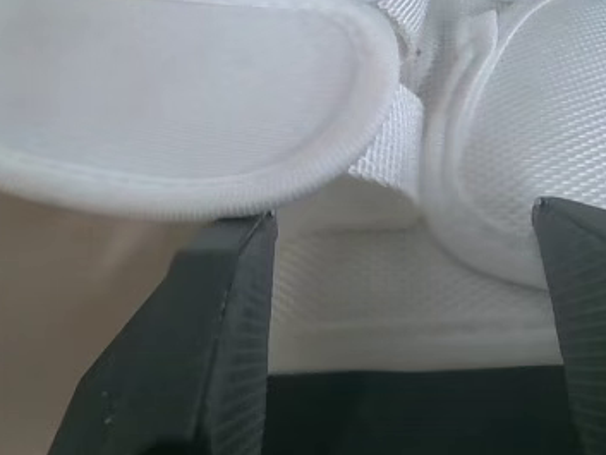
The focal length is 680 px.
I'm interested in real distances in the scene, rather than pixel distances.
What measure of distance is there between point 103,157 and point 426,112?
59 millimetres

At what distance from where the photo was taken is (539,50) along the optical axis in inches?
5.15

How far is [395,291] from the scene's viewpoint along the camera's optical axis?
0.116 metres

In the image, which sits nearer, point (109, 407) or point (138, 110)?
point (109, 407)

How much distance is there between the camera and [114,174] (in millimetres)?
93

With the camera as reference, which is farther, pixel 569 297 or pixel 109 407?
pixel 569 297

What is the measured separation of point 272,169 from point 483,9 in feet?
0.249

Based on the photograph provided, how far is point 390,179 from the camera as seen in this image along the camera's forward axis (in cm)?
10.8

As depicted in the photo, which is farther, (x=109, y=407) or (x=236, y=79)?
(x=236, y=79)

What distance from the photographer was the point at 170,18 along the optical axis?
119 millimetres

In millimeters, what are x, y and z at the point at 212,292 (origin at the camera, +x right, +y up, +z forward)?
(-10, -7, 73)

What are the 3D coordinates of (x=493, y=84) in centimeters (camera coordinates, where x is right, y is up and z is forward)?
(3.6, 2.7, 12.5)

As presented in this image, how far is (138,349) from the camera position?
6.8 centimetres

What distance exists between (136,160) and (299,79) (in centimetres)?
2.9

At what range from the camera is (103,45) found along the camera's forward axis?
11.2 centimetres

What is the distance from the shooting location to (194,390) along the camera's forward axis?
64 millimetres

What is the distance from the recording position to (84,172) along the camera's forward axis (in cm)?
9.3

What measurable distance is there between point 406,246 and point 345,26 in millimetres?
39

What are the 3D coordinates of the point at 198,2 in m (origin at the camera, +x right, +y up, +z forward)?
(-0.019, 0.041, 0.122)
